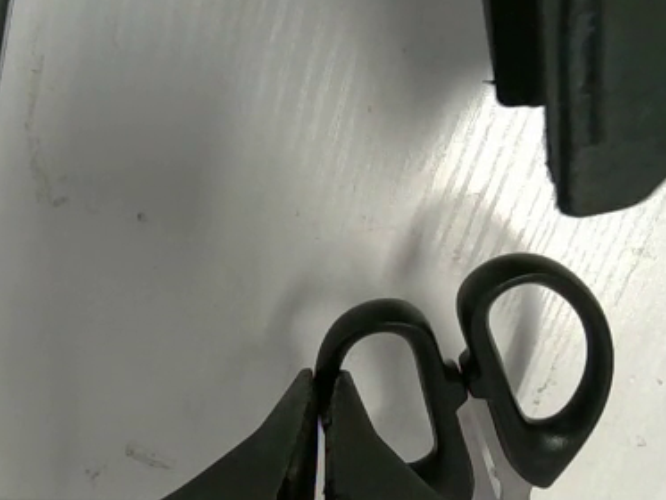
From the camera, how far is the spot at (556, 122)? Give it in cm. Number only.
9.4
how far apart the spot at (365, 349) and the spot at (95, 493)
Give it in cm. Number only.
8.9
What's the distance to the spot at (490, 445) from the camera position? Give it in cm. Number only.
15.5
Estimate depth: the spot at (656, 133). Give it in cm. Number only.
9.2
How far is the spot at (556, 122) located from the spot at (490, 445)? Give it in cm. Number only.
8.7
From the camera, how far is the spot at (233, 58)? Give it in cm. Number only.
17.1
